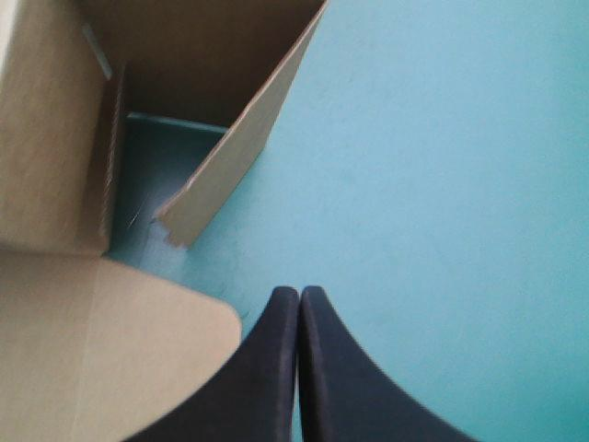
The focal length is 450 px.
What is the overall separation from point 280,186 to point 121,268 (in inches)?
4.93

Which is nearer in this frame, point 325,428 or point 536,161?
point 325,428

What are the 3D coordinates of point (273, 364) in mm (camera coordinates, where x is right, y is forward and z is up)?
(-3, 81, -29)

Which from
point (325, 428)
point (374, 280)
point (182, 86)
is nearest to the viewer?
point (325, 428)

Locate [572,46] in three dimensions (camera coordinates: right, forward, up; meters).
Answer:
(0.257, 0.422, 0.141)

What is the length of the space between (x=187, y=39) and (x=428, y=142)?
0.219 metres

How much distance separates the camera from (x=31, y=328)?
29.0 cm

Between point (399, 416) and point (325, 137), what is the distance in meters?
0.304

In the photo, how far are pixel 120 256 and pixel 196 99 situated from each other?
0.387ft

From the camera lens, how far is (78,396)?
0.946 feet

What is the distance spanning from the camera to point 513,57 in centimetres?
40.7

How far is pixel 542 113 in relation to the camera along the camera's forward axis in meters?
0.401

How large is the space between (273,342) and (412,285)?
0.278m

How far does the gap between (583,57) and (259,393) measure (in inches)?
18.63

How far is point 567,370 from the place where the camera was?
0.354 metres

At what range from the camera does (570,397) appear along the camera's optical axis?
0.350 metres

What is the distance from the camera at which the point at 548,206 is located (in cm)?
38.3

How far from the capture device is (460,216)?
367 millimetres

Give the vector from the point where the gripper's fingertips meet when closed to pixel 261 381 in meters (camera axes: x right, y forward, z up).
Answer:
(-0.007, -0.047, 0.002)

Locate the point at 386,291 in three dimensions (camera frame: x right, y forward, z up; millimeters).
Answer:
(71, 343, -69)

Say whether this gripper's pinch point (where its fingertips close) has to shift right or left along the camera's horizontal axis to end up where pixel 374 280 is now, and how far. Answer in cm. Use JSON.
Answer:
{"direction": "right", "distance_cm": 6.0}

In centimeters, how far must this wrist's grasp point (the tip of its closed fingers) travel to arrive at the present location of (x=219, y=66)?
17.7

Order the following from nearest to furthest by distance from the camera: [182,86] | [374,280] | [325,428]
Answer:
[325,428] < [182,86] < [374,280]

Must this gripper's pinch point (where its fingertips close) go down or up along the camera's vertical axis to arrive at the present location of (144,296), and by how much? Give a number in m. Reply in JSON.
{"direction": "down", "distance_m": 0.033}

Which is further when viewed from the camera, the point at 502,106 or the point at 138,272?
the point at 502,106

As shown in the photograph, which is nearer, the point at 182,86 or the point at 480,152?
the point at 182,86

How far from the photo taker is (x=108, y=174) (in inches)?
11.16
